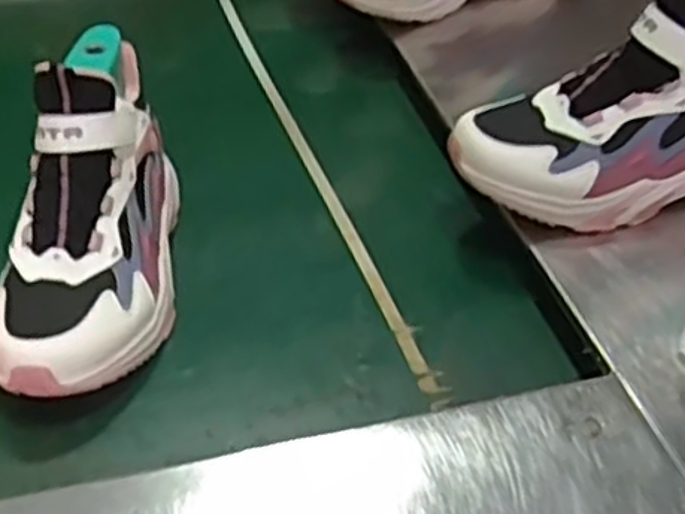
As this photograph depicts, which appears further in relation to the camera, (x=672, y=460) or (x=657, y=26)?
(x=657, y=26)

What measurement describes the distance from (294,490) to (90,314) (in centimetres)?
18.1

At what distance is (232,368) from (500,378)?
186 mm

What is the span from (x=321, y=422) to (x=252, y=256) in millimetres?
176

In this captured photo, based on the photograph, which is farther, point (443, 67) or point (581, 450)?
point (443, 67)

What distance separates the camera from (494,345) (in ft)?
2.206

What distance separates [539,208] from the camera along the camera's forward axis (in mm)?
682

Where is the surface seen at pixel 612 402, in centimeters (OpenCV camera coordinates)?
(16.2, 8.7, 56.0)

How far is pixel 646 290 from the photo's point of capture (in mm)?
643

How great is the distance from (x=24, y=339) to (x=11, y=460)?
74 mm

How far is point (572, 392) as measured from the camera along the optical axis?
56.5 centimetres

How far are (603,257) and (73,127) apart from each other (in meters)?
0.378

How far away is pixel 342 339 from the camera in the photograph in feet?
2.141

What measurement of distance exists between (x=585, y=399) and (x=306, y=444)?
17.0cm

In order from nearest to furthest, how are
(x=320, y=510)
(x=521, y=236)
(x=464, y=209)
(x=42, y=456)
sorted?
(x=320, y=510), (x=42, y=456), (x=521, y=236), (x=464, y=209)

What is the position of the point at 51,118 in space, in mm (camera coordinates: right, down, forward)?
(-191, -90, 608)

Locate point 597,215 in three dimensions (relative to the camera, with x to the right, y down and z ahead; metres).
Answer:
(0.185, -0.030, 0.678)

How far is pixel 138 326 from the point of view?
0.611m

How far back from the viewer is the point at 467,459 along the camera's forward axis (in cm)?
52.8

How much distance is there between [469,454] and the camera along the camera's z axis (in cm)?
53.1

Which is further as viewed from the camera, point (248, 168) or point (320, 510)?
point (248, 168)

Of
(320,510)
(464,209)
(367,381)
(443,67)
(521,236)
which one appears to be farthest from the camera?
(443,67)

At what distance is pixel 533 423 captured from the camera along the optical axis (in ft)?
1.803
